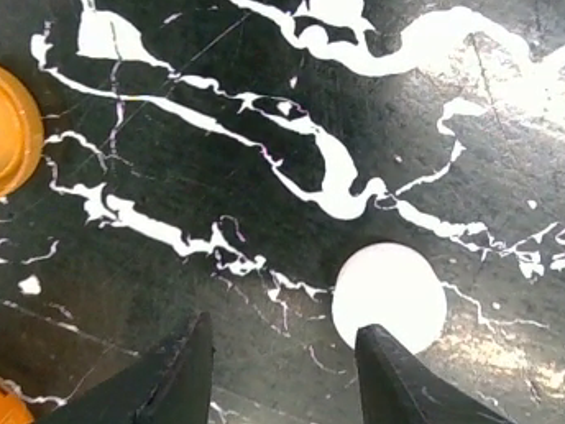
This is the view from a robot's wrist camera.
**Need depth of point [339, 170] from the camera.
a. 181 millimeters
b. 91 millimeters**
a

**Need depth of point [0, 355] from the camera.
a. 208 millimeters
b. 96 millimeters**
a

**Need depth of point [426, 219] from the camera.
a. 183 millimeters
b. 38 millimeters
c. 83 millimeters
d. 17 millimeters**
a

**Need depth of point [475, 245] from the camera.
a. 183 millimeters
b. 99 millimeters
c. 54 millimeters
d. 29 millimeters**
a

